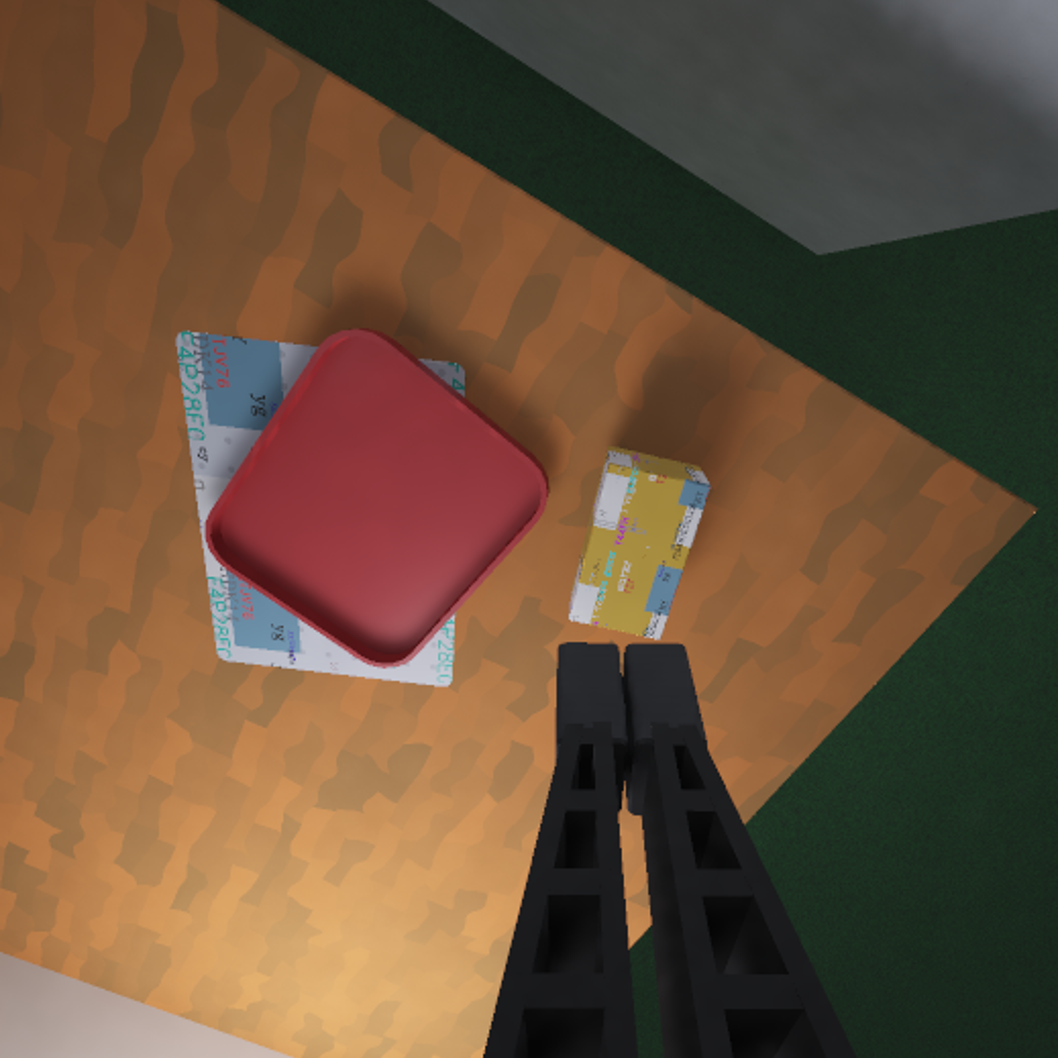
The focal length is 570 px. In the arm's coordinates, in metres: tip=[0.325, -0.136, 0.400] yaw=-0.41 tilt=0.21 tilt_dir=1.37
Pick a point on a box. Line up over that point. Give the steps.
Box: at (637, 541)
Spot straight below the gripper: (602, 400)
Gap right in the image ≈ 0.025 m
Gap up in the image ≈ -0.086 m
Image right, in the arm's axes = (cos(yaw), sin(yaw)) = (cos(-0.41), sin(-0.41)) = (0.917, -0.399)
Image up, in the arm's axes = (-sin(yaw), cos(yaw)) = (0.399, 0.917)
Move = gap right · image right + gap up · image up = 0.025 · (0.917, -0.399) + (-0.086) · (0.399, 0.917) = (-0.011, -0.089) m
Target = tip + move = (0.325, -0.136) + (-0.011, -0.089) = (0.314, -0.225) m
Distance to move = √((-0.011)² + (-0.089)²) = 0.090 m
Lined up before the move (within 0.02 m)? 0.090 ≥ 0.02, so no
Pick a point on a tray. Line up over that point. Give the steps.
Tray: at (376, 500)
Spot straight below the gripper: (602, 400)
Gap right in the image ≈ -0.167 m
Gap up in the image ≈ -0.077 m
Image right, in the arm's axes = (cos(yaw), sin(yaw)) = (cos(-0.41), sin(-0.41)) = (0.917, -0.399)
Image up, in the arm's axes = (-sin(yaw), cos(yaw)) = (0.399, 0.917)
Move = gap right · image right + gap up · image up = -0.167 · (0.917, -0.399) + (-0.077) · (0.399, 0.917) = (-0.184, -0.004) m
Target = tip + move = (0.325, -0.136) + (-0.184, -0.004) = (0.141, -0.140) m
Distance to move = √((-0.184)² + (-0.004)²) = 0.184 m
Lined up before the move (within 0.02 m)? 0.184 ≥ 0.02, so no
